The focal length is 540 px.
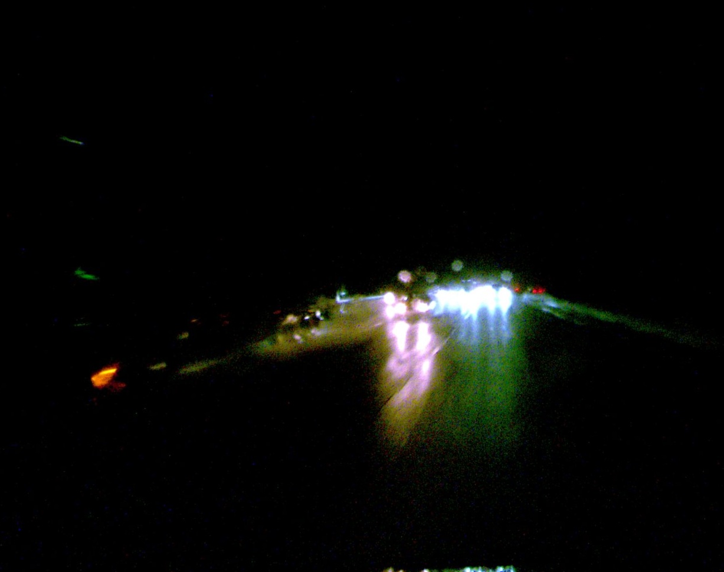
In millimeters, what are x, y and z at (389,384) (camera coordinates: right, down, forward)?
(548, 1756, 9787)

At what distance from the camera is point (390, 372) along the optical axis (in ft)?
36.0

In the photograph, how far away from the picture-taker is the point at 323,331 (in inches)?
782

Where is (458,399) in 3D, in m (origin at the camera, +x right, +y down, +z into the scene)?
(1.45, 1.69, 7.90)

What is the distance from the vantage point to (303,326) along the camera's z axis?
1842 centimetres

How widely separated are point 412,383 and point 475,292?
5790 centimetres

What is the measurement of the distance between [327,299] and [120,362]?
35.6 feet

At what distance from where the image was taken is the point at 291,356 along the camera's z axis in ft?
49.6

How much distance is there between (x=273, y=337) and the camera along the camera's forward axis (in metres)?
16.0

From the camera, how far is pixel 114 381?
9.72 metres

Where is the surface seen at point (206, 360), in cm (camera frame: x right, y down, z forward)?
(-328, 165, 1303)

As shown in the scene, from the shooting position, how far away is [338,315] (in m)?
22.2

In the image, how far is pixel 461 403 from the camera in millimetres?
7480

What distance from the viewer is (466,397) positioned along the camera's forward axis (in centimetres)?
793
